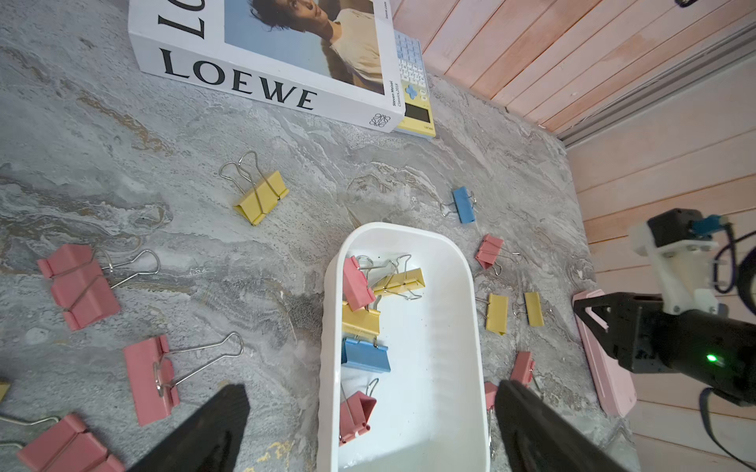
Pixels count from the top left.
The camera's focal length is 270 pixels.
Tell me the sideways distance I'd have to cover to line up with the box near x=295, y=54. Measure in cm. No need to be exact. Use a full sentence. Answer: Seen from the wrist camera, the box near x=295, y=54 is offset from the fingertips by 8 cm to the left.
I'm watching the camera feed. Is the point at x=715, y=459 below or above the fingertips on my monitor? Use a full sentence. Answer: The point at x=715, y=459 appears below the fingertips in the image.
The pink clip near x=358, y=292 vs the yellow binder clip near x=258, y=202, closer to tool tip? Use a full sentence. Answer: In the comparison of the pink clip near x=358, y=292 and the yellow binder clip near x=258, y=202, the gripper's nearest is the pink clip.
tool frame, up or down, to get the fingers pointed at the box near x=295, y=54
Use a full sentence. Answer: In the gripper's own frame, the vertical direction toward the box near x=295, y=54 is up.
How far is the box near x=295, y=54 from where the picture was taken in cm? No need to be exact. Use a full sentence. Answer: The distance between the lens and the box near x=295, y=54 is 27 cm.
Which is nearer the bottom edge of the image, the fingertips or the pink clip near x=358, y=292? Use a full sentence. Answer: The fingertips are closer to the bottom edge than the pink clip near x=358, y=292.
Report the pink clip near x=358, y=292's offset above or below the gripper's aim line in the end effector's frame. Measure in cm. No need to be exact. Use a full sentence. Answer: The gripper's vertical error to the pink clip near x=358, y=292, expressed in its own frame, is 7 cm down.
